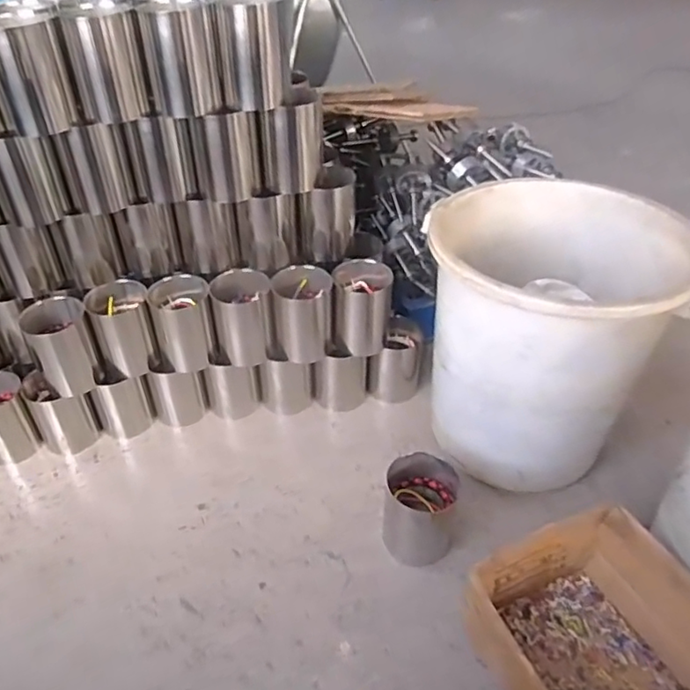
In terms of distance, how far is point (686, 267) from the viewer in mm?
960

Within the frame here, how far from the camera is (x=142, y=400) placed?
1.229m

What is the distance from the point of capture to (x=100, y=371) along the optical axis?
115.4cm

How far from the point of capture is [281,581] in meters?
1.003

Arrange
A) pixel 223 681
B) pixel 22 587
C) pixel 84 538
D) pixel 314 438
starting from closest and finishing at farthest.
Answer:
1. pixel 223 681
2. pixel 22 587
3. pixel 84 538
4. pixel 314 438

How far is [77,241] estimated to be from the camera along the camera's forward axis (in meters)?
1.095

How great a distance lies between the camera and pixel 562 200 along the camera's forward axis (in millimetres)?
1138

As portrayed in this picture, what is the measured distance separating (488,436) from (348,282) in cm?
42.4

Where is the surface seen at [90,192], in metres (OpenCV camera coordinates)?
(-0.475, -0.284, 1.038)

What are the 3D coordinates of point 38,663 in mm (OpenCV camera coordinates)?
(-483, 500, 880)

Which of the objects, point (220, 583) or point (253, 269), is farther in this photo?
point (253, 269)

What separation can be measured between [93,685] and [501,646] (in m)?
0.606

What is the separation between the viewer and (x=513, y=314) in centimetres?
91.5

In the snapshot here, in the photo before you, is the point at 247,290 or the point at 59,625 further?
the point at 247,290

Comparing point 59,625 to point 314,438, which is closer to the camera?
point 59,625

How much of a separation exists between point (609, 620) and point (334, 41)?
1.725 metres

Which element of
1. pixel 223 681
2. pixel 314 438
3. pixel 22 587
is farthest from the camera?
pixel 314 438

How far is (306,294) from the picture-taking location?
1.200 meters

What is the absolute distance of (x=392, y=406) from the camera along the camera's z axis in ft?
4.478

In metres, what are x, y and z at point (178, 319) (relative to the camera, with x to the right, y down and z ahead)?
(-0.332, -0.052, 1.123)

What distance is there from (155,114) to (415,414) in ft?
2.710

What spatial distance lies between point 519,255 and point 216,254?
0.610 m

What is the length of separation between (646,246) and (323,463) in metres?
0.713
